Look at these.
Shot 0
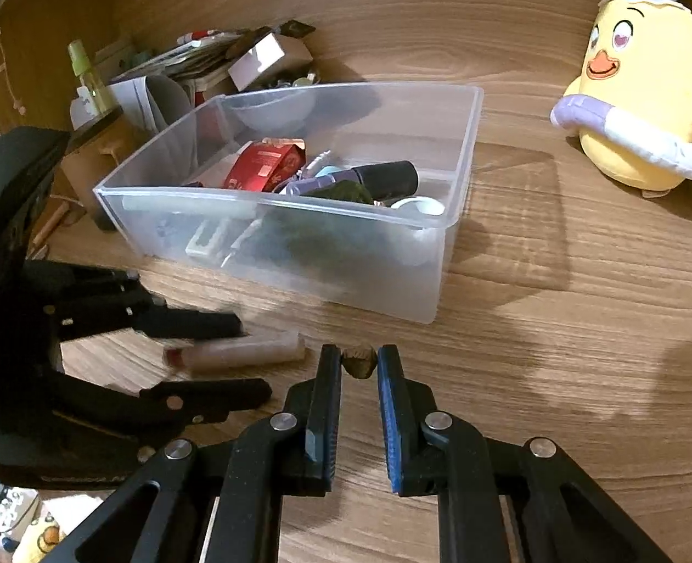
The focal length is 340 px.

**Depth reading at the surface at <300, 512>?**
4.7in

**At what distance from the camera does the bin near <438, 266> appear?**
5.3in

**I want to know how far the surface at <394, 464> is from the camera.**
2.8in

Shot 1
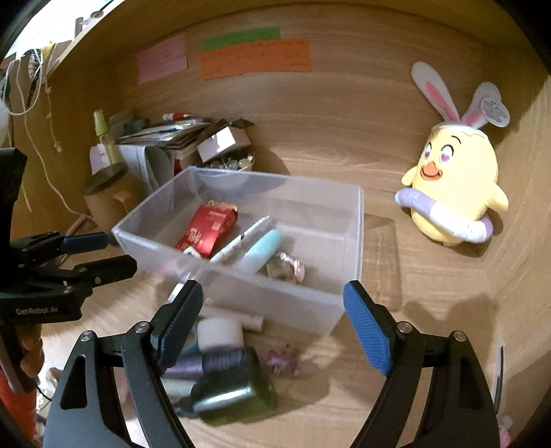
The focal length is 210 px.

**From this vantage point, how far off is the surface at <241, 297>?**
6.9in

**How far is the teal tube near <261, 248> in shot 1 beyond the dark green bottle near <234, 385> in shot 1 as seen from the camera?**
5.1in

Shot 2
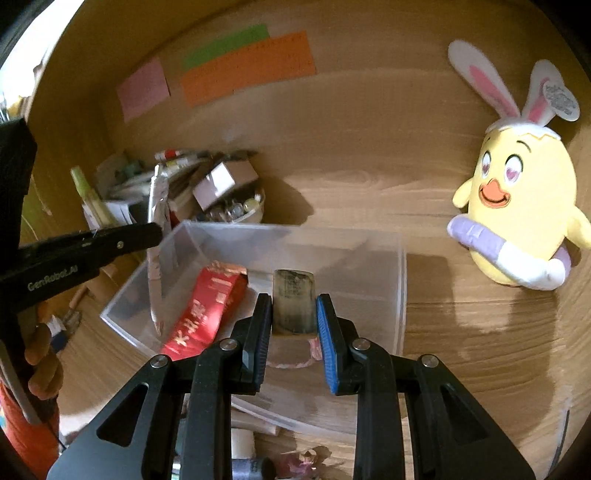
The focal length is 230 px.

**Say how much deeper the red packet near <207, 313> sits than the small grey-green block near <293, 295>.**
4.1in

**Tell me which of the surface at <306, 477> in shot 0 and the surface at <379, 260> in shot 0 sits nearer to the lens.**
the surface at <306, 477> in shot 0

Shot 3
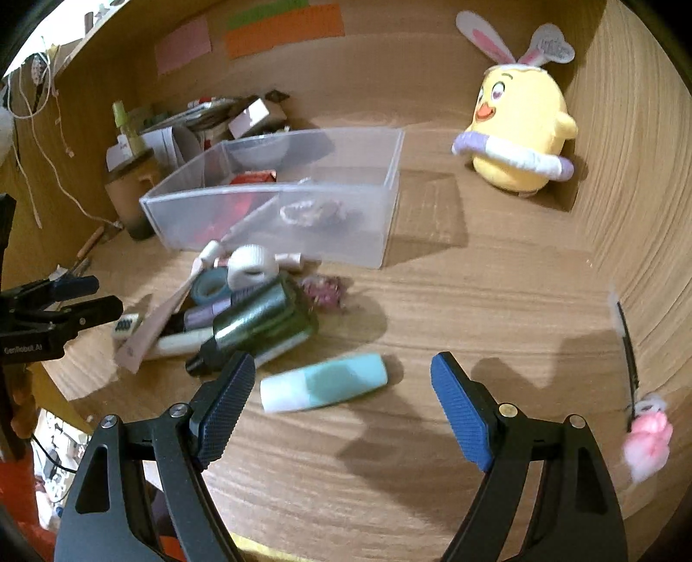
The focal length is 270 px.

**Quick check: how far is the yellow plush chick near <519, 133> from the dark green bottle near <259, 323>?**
12.0in

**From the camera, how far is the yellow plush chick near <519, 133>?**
8.0in

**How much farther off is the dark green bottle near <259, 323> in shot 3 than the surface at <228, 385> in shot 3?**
2.1in

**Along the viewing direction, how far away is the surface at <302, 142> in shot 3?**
11.6in

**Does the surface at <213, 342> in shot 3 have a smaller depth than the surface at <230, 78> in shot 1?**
yes

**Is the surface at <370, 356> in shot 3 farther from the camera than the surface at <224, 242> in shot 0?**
no

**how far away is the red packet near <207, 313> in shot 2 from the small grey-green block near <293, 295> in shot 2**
5.8in

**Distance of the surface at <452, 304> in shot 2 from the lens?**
7.3in

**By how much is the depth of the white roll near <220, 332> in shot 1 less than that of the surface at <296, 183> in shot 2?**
7.2in

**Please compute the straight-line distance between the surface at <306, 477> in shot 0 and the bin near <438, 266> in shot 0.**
3.8in

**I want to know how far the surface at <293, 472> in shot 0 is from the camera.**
2.6in

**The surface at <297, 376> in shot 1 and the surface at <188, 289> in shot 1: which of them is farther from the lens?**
the surface at <297, 376> in shot 1

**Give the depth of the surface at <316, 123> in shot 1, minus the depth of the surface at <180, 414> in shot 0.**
8.6in

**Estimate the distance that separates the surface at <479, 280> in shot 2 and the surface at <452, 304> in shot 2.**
2.2in

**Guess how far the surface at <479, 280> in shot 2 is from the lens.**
7.7in

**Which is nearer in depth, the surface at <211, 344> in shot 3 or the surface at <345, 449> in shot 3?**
the surface at <345, 449> in shot 3

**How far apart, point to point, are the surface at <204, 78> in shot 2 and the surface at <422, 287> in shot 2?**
15.8in

